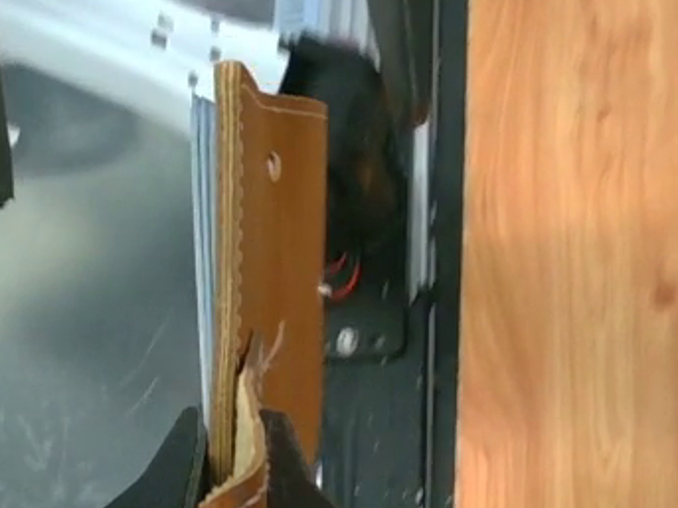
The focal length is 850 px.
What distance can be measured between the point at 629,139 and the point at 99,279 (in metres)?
0.385

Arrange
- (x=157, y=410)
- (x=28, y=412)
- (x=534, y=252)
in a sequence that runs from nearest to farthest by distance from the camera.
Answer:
(x=534, y=252)
(x=157, y=410)
(x=28, y=412)

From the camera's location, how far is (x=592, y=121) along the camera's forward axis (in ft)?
1.824

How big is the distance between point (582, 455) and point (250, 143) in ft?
1.283

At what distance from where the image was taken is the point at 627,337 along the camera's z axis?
0.484 meters

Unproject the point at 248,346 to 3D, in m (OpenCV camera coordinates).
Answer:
(-0.013, 0.013, 0.121)

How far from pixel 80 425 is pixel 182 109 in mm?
261

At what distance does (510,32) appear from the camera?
2.005 ft

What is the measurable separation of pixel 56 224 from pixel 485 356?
14.73 inches

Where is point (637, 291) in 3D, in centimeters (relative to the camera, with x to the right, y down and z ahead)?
(16.8, 2.2, 49.5)

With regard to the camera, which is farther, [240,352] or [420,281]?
[420,281]

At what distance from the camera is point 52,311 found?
643mm

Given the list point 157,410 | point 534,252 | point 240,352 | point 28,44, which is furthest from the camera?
point 157,410

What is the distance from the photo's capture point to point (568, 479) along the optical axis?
1.506 feet

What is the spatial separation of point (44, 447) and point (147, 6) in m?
0.322

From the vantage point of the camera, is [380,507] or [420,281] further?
[420,281]

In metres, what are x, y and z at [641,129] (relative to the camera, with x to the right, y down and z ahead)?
(0.184, -0.075, 0.541)

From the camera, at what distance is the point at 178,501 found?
97 mm

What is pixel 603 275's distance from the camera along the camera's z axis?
19.90 inches

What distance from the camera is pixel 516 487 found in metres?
0.467

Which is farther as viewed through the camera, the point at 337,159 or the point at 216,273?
the point at 337,159

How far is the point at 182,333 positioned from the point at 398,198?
0.177 m

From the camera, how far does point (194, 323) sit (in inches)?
23.28
